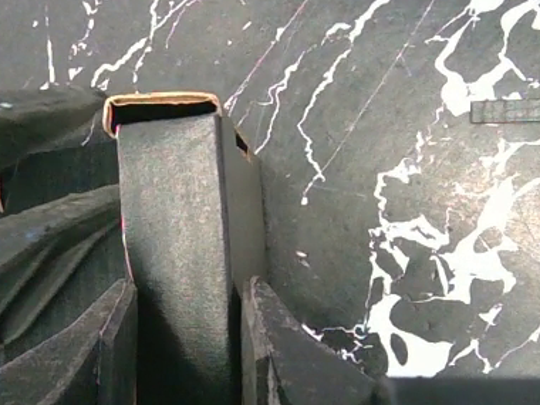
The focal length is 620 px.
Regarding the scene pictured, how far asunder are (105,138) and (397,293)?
11.9 cm

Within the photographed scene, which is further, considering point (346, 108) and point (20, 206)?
point (20, 206)

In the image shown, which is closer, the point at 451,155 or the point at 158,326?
the point at 158,326

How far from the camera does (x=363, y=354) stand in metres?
0.198

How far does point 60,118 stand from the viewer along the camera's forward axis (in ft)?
0.688

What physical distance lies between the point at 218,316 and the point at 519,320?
100mm

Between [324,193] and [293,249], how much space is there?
0.069 feet

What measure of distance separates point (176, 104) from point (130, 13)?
0.367 ft

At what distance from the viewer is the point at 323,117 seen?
0.685ft

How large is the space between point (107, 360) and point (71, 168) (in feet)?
0.487

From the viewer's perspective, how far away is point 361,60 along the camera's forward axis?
0.207 m

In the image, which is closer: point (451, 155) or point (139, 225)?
point (139, 225)

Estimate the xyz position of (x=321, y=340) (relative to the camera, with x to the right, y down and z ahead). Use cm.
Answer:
(1.6, 4.5, 20.2)

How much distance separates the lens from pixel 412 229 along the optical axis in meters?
0.197

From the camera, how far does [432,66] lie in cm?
20.0

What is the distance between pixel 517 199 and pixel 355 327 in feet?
0.205

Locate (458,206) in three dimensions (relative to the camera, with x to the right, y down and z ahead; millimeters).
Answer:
(57, 1, 194)

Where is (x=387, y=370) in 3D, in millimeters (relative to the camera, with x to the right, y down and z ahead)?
(36, 53, 195)

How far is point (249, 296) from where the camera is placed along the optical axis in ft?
0.425

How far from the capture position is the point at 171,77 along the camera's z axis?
0.226 metres

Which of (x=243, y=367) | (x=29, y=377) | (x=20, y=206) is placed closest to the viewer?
(x=29, y=377)

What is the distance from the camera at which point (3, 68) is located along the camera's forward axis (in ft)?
0.815

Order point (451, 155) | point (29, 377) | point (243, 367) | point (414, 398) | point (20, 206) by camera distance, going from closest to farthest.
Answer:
1. point (414, 398)
2. point (29, 377)
3. point (243, 367)
4. point (451, 155)
5. point (20, 206)
